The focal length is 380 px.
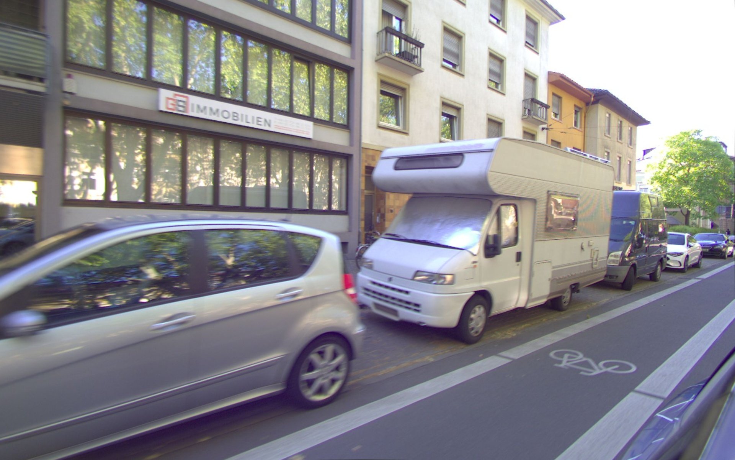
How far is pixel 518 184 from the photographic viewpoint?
538 centimetres

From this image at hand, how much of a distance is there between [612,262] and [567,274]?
391 centimetres

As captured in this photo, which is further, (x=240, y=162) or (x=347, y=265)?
(x=240, y=162)

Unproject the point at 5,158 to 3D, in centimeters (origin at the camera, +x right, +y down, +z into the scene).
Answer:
(-783, -141, 834)

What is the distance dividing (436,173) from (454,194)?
750 mm

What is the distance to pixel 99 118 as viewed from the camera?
27.7 feet

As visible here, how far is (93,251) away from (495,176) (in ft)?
14.4

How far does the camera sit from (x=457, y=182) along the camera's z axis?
17.5ft

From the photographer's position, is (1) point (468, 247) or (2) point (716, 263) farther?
(2) point (716, 263)

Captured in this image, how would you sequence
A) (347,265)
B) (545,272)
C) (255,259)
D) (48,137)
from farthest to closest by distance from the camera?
(48,137) → (545,272) → (255,259) → (347,265)

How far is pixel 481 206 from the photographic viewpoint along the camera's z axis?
569 cm

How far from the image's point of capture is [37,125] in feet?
26.3

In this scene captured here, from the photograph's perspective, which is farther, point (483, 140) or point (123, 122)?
point (123, 122)

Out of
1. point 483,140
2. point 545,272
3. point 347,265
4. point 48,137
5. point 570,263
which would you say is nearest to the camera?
point 347,265

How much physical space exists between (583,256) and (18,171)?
39.7 ft

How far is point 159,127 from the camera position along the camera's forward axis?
9.20 metres

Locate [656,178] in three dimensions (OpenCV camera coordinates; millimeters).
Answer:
(38563, -5891, 49844)

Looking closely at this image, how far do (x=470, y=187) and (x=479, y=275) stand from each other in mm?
1177

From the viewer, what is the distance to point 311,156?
12013 mm

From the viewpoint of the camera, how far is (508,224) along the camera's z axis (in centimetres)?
566

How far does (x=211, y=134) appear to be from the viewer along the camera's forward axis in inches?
394

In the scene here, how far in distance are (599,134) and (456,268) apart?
85.7 feet

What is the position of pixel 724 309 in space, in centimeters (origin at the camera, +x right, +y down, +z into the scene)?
(688, 154, 723)
